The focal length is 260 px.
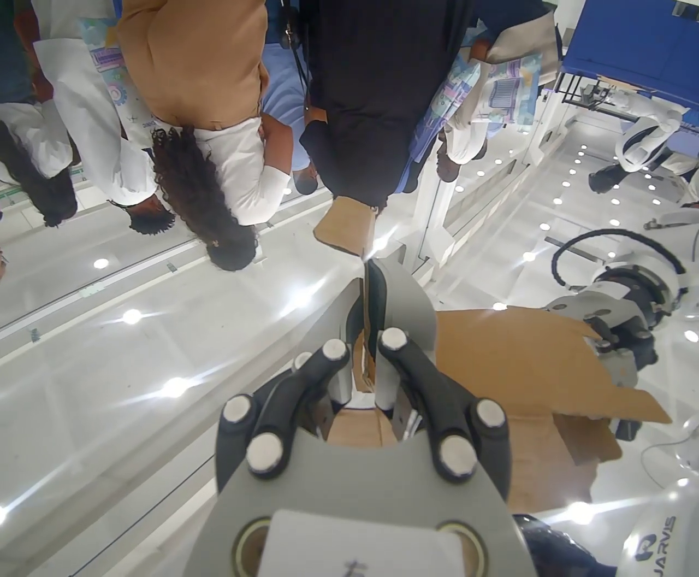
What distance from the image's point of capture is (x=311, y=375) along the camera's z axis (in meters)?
0.077

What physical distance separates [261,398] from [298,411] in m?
0.016

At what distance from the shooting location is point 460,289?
17.213ft

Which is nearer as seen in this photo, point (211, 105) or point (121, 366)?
point (211, 105)

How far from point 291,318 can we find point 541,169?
22.927 ft

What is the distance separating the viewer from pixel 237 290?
421.5 cm

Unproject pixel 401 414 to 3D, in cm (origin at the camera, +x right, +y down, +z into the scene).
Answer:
(1.2, 4.6, 8.4)

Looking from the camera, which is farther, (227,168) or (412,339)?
(227,168)

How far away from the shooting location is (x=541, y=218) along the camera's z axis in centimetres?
595.9

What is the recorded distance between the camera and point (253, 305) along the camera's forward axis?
14.054 ft

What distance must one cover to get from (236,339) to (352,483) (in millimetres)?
4630

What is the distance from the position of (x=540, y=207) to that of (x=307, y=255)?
541.3 cm

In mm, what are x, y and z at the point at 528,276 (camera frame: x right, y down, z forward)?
(3212, 102, 5166)

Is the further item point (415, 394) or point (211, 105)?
point (211, 105)

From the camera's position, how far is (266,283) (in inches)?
174.76

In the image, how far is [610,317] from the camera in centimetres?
20.0

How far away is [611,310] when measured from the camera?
0.206 meters
